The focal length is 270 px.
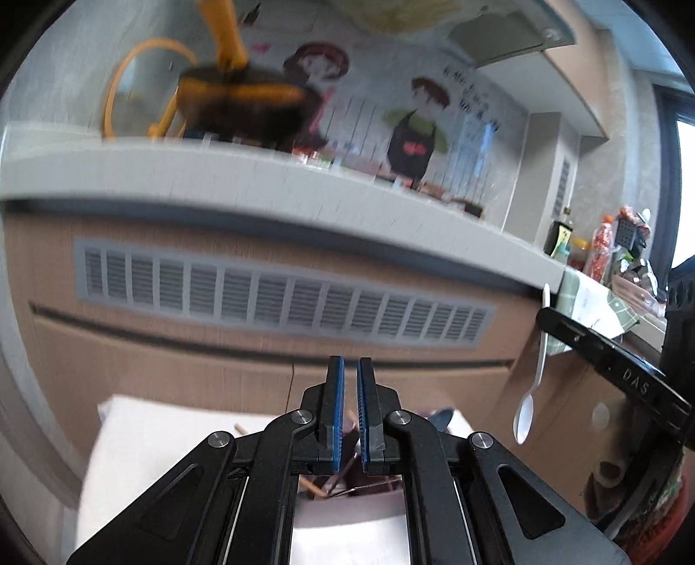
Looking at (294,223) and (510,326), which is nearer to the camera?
(294,223)

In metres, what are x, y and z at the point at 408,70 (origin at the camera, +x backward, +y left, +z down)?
(-0.666, -0.207, -0.766)

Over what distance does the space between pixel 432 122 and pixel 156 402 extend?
41.95 inches

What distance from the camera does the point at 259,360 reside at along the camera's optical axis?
0.320m

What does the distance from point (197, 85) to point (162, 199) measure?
0.275 metres

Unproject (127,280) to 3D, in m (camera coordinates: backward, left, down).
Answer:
(-0.224, 0.249, -0.014)

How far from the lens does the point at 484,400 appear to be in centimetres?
49.2

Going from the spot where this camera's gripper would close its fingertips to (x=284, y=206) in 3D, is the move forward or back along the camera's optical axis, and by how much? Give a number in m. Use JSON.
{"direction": "forward", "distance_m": 0.094}

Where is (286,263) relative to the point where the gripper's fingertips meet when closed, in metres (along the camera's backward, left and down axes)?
(-0.142, 0.064, -0.066)

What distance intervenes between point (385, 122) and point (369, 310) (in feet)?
2.364

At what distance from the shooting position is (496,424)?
1.895ft

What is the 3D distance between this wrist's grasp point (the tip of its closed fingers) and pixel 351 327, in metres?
0.194

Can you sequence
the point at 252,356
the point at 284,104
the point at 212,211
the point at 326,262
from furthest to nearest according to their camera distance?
the point at 284,104, the point at 252,356, the point at 326,262, the point at 212,211

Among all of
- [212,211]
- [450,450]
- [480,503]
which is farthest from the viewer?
[212,211]

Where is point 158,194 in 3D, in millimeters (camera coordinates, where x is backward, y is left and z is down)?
(-185, 172, -89)

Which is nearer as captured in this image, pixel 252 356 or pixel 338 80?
pixel 252 356

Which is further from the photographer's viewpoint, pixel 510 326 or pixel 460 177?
pixel 460 177

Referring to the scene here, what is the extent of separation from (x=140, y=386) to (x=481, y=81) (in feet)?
4.464

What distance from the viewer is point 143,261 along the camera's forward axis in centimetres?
22.4

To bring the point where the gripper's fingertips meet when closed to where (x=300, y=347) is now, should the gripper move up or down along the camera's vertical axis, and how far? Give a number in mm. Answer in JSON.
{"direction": "down", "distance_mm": 32}

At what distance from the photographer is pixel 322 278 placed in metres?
0.290

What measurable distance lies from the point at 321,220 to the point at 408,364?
259 mm

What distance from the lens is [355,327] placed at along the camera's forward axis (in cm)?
32.6

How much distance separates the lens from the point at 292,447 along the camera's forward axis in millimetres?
66

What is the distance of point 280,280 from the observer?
277 mm

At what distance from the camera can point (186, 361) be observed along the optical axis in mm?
284

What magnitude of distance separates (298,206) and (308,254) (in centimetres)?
6.0
